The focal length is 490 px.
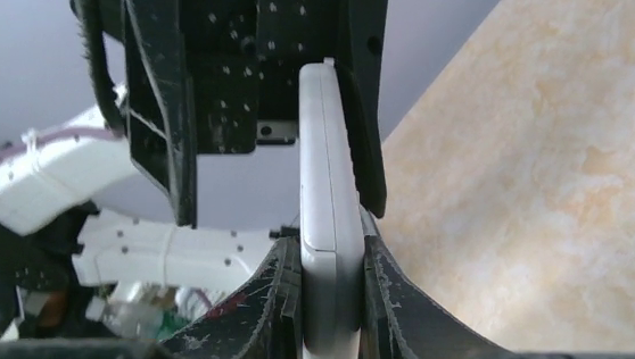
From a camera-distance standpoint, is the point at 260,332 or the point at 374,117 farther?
the point at 374,117

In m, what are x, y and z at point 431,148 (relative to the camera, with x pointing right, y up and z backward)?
(0.152, 0.041, -0.644)

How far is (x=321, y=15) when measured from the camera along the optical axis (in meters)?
0.23

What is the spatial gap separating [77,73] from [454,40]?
550mm

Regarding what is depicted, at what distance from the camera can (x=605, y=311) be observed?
0.36 meters

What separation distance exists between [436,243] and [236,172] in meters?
0.39

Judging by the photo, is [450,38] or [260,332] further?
[450,38]

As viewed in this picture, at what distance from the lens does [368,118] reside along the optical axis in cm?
20.6

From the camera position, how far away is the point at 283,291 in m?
0.10

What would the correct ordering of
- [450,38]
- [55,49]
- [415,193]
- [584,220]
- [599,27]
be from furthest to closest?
[450,38]
[55,49]
[415,193]
[599,27]
[584,220]

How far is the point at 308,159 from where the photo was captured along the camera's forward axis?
0.490ft

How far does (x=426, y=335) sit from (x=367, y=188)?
0.407 ft

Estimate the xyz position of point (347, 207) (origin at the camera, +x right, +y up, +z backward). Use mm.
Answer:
(8, -7, -131)

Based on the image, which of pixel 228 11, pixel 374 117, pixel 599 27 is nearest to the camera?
pixel 374 117

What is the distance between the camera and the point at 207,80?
0.23 m

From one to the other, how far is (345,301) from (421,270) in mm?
453

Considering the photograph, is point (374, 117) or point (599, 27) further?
point (599, 27)

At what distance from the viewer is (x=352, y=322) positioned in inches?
4.88

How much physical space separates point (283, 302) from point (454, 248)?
0.46m

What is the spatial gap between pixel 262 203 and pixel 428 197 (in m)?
0.34

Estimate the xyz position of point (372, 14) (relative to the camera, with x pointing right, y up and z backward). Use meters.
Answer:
(0.025, 0.075, -0.222)

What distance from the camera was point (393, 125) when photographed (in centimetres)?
81.4

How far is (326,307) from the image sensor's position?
12.1 centimetres
